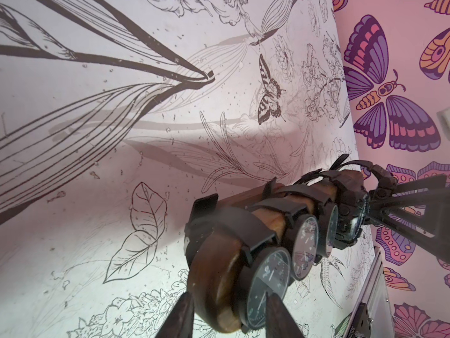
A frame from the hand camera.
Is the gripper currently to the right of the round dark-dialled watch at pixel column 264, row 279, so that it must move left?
no
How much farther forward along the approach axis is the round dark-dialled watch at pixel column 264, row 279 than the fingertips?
That'd be 10 millimetres.
